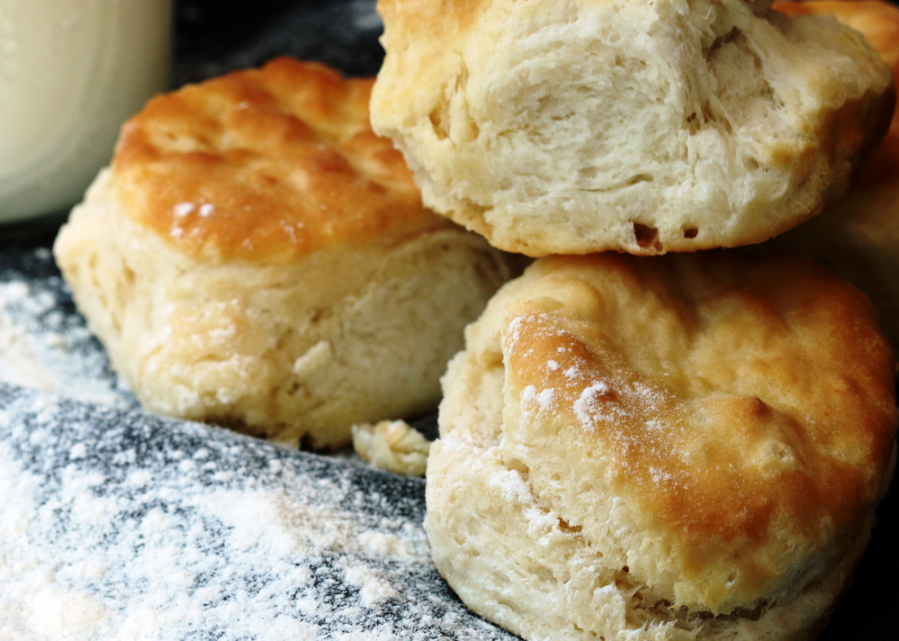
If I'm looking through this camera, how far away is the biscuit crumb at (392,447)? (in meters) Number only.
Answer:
0.203
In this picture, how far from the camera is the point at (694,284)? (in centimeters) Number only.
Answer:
19.2
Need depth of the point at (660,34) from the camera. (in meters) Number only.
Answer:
0.172
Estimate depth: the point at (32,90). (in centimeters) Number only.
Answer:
24.3
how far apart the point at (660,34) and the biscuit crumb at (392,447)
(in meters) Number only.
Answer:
0.071
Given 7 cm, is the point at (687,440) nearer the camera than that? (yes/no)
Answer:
no
